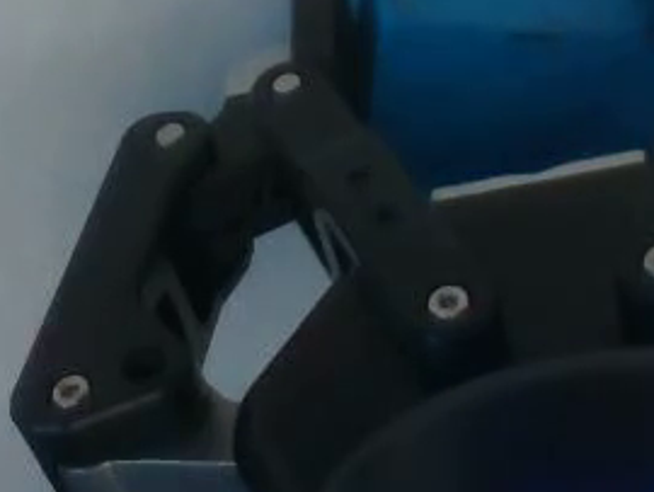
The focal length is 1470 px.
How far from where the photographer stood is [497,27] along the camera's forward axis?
0.740 ft

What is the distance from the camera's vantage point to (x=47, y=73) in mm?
293

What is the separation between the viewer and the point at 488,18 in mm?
226

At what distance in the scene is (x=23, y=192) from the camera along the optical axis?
31.6 centimetres

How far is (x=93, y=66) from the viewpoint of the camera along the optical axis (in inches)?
11.50

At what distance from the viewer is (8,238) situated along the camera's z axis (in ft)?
1.069

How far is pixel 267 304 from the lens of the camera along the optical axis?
343mm

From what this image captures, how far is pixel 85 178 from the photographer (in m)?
0.313
